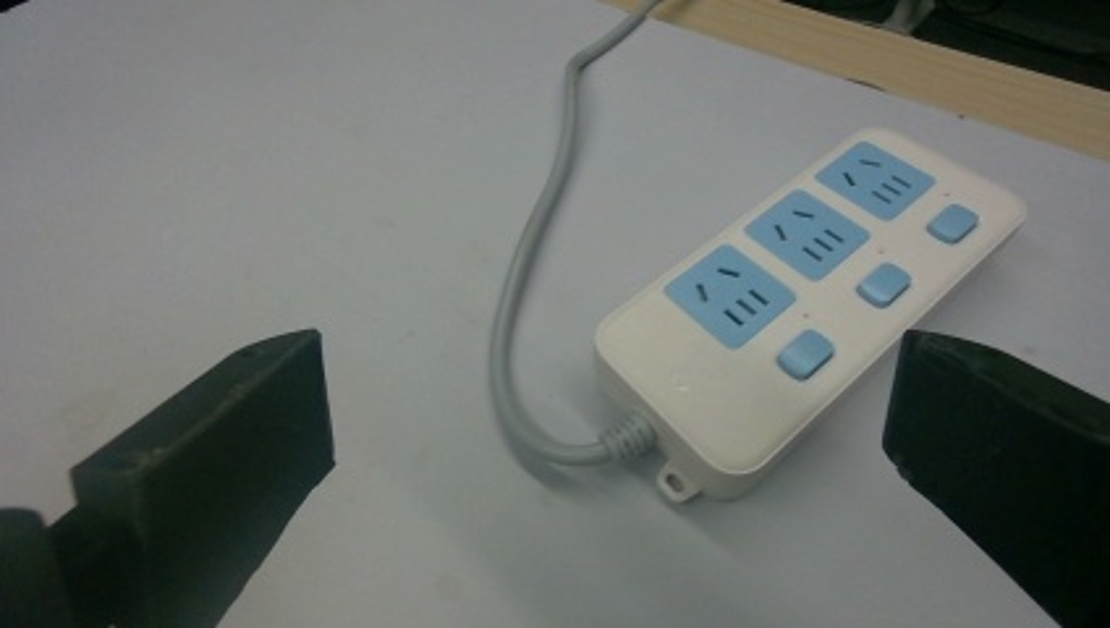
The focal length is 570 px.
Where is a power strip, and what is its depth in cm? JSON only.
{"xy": [812, 307], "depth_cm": 19.5}
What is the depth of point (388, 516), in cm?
19.7
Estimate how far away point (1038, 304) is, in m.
0.221
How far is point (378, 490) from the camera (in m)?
0.202
